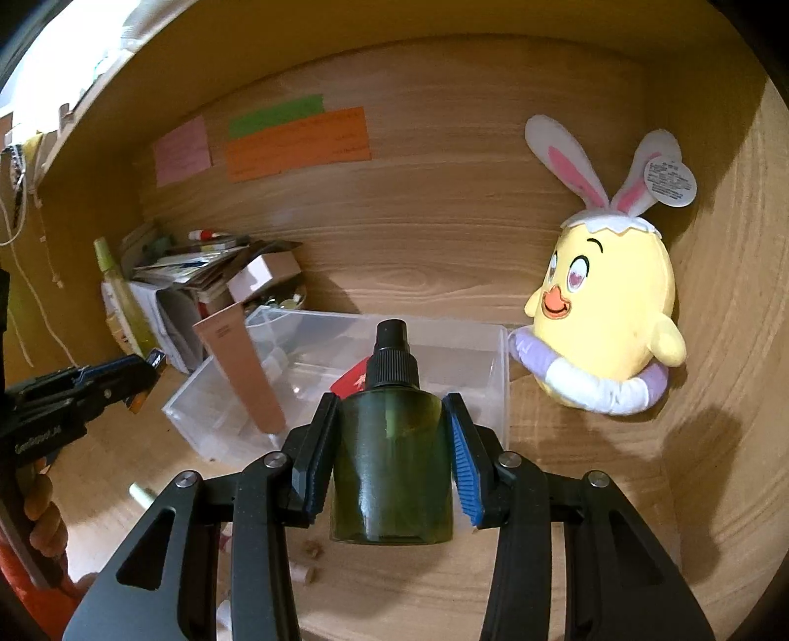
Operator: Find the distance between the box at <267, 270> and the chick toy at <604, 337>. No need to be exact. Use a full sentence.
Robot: Going straight from the box at <267, 270> to the chick toy at <604, 337> covers 347mm.
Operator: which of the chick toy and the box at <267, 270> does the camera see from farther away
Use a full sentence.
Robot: Of the chick toy and the box at <267, 270>, the one with the larger depth is the box.
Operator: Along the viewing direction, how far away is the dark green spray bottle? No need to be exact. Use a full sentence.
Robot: Measured from the camera, the dark green spray bottle is 83mm away.
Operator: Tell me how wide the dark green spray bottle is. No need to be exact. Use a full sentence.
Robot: A grasp on the dark green spray bottle requires a jaw opening of about 36mm.
